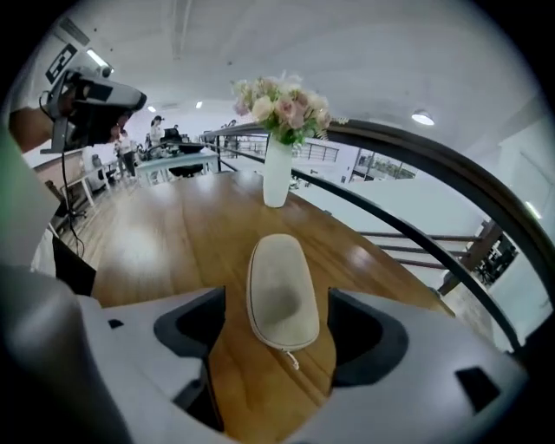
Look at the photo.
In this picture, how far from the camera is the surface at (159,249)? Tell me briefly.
206 mm.
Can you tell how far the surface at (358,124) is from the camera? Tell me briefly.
283 mm, roughly.
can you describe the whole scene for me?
a beige zip-up case lies on a brown table between two dark gripper fingers, with a white vase of pink and cream flowers behind it. a dark railing runs along the right side, and someone on the left is holding up a grey and black device. farther back there's a bright white room with desks and people.
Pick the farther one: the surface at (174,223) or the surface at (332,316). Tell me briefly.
That would be the surface at (174,223).
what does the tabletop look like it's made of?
looks like wood
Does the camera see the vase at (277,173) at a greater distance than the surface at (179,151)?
No
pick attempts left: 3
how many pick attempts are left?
3 attempts
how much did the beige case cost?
can't tell from the photo
